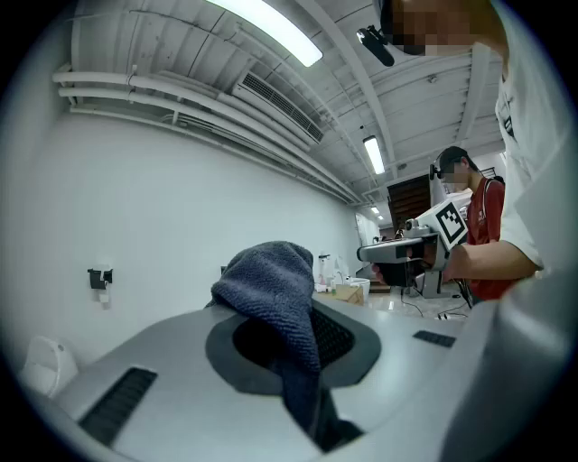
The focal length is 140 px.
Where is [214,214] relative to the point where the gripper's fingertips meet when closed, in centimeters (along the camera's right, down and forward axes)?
(-76.2, -19.8, 116.7)

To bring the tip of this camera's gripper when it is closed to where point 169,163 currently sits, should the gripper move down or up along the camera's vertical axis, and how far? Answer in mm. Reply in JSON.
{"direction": "up", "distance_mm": 677}

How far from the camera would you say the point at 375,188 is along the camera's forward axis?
361.1 centimetres

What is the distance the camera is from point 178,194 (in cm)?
103.4

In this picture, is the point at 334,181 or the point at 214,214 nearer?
the point at 214,214

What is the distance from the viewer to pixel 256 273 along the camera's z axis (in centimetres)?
8.1

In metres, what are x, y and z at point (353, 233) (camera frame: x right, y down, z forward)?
(2.223, 0.163, 4.446)

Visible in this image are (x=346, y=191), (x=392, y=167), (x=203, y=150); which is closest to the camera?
(x=203, y=150)

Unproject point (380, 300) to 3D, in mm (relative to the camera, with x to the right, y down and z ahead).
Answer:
(2024, 1607, 2477)

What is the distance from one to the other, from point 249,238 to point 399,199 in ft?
15.502

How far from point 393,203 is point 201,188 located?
5209 mm

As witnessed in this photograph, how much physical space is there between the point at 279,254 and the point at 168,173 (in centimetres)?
152.3

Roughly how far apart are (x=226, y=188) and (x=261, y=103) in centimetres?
100.1

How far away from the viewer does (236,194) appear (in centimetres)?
150.6

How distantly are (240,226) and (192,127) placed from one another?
127.3 cm

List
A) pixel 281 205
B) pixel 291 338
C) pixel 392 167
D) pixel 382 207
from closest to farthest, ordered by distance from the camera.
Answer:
pixel 291 338, pixel 281 205, pixel 392 167, pixel 382 207

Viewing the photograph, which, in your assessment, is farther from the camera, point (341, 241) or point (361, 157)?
point (341, 241)

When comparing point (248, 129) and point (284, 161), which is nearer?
point (248, 129)

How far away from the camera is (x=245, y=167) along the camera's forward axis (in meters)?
1.676

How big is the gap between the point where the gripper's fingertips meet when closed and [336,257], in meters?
3.031

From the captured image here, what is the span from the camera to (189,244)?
104.4 centimetres

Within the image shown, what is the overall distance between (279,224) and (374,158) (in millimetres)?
1973

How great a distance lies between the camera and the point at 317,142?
1.701m

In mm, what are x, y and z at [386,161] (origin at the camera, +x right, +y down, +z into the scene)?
(2195, -1519, 2492)

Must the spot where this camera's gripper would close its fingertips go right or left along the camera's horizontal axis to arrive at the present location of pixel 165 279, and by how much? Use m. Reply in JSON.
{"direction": "left", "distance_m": 0.998}

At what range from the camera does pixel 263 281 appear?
78mm

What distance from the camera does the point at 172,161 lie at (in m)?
1.007
